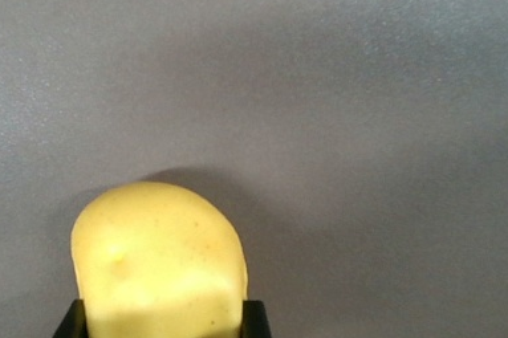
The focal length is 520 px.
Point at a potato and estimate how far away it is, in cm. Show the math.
Position in the image: (159, 264)
Endpoints: (88, 325), (239, 325)
Apparent span = 239 − 88 = 151 px
Actual span ≈ 4.1 cm
Depth = focal length × actual span / apparent span = 520 × 4.1 / 151 = 14.1 cm
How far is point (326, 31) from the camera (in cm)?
17.2
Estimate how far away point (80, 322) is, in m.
0.14
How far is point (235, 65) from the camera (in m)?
0.17
